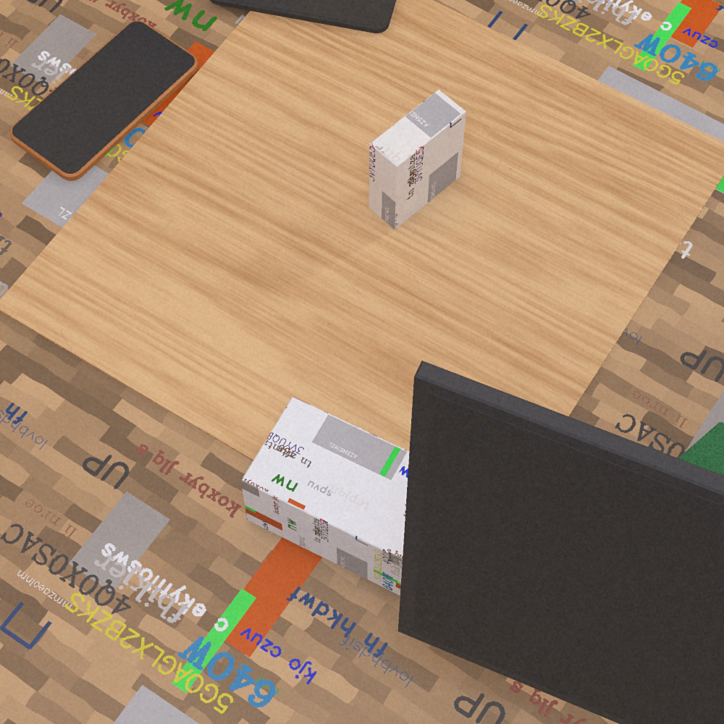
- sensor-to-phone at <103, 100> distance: 1247 mm.
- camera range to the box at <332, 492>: 1024 mm.
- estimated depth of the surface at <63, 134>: 1231 mm.
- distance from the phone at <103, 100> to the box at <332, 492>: 407 mm.
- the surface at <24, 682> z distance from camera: 1034 mm.
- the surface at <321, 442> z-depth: 1040 mm.
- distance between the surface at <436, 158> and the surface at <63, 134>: 293 mm.
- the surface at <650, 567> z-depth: 695 mm.
